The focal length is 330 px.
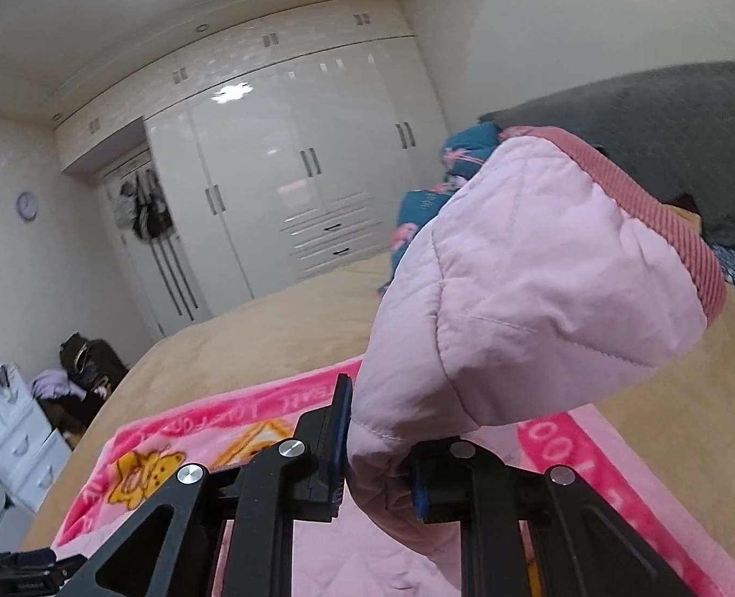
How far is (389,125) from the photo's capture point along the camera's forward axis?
2394 millimetres

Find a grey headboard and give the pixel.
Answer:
(703, 148)

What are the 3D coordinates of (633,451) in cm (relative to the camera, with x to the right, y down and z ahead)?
(31.9, 18.5, 26.9)

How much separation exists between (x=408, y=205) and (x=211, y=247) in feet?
6.21

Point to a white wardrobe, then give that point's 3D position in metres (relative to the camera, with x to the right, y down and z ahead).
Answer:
[292,175], at (-0.574, -0.935, 2.364)

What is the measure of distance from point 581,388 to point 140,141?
3.51m

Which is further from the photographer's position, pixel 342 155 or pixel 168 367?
pixel 342 155

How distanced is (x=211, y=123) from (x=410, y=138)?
1.60m

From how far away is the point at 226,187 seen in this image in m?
2.28

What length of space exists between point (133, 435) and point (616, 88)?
183.1 centimetres

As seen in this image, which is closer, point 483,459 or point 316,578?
point 483,459

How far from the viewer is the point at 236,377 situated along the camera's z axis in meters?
0.86

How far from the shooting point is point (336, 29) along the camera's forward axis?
6.776 ft

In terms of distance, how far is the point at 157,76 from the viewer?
6.079 feet

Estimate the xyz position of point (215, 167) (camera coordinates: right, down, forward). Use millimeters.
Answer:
(-1166, -1002, 2211)

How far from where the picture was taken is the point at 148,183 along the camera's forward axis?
8.422 ft

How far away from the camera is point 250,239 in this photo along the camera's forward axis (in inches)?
95.55

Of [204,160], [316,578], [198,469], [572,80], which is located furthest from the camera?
[204,160]

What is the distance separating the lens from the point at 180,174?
215.5cm
